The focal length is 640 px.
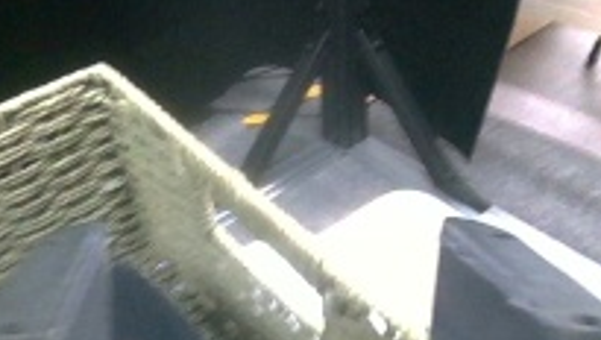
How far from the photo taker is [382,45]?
134.7 cm

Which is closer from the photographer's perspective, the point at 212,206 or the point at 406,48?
the point at 212,206

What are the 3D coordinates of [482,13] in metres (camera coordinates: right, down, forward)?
(0.299, -0.260, 1.147)

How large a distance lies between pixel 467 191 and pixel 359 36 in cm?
38.8

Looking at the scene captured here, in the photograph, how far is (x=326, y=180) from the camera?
4.738 feet

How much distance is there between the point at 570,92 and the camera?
5.582 ft

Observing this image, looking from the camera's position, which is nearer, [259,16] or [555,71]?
[259,16]

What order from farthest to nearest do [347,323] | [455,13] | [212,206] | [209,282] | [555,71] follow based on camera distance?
[555,71] > [455,13] > [209,282] > [212,206] > [347,323]

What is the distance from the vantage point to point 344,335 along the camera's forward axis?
210 mm

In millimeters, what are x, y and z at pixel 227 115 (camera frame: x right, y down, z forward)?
(-185, -132, 1583)

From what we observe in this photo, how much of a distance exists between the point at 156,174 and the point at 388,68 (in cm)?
108.5

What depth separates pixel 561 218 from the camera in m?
1.363

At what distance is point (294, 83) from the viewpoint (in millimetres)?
1389

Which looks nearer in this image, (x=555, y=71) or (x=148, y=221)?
(x=148, y=221)

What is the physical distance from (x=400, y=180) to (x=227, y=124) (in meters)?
0.438

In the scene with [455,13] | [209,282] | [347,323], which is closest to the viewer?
[347,323]

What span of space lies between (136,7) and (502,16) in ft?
2.139

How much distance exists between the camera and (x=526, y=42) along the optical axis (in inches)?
74.57

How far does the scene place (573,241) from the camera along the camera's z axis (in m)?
1.307

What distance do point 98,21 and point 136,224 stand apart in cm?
92.8

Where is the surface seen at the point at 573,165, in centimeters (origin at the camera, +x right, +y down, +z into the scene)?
(58.7, -0.5, 148.6)

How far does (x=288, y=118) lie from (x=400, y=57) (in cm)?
25.7

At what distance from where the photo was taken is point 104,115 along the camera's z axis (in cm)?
31.6
